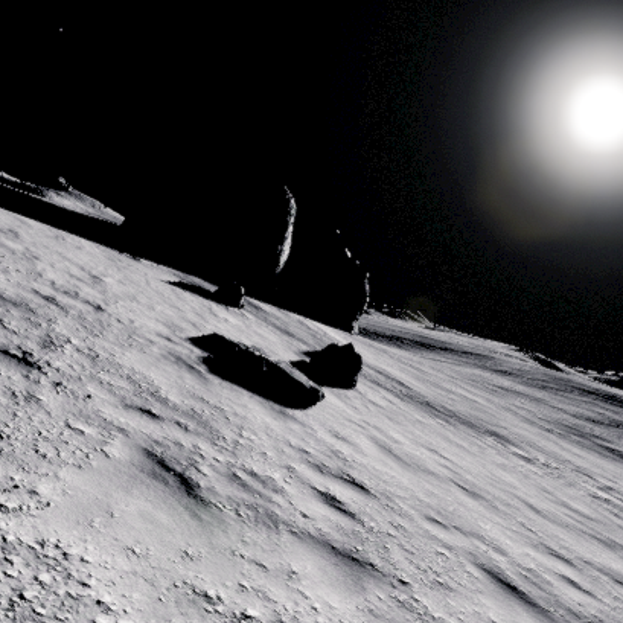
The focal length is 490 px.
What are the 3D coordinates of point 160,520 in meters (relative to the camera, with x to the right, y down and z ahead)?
(-1.11, 1.58, 3.67)

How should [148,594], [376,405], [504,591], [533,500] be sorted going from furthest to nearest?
[376,405], [533,500], [504,591], [148,594]

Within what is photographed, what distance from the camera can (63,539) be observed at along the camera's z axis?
9.99 feet

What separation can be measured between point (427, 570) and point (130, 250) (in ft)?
65.4

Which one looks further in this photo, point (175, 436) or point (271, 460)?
point (271, 460)

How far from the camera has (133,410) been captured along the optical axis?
18.0 feet

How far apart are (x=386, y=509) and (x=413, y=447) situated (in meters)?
5.09

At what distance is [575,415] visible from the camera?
40921 mm

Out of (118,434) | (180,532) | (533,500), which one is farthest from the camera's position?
(533,500)

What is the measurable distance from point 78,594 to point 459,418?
822 inches

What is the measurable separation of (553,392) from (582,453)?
3168 centimetres

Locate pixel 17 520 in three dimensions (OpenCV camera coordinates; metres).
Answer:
(-1.75, 1.28, 3.07)

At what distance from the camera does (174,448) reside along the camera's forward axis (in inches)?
197

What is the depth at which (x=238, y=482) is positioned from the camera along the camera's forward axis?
4.90m

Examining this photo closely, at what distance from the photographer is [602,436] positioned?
1341 inches

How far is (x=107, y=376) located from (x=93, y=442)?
1.87 meters

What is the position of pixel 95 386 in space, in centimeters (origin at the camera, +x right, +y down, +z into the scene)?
(-237, 88, 571)

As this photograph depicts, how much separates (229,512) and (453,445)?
11.2 metres

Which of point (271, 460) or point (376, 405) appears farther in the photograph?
point (376, 405)

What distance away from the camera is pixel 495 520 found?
7997 millimetres

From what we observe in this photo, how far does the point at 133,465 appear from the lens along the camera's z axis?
431cm

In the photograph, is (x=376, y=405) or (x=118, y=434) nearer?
(x=118, y=434)

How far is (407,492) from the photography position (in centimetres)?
729
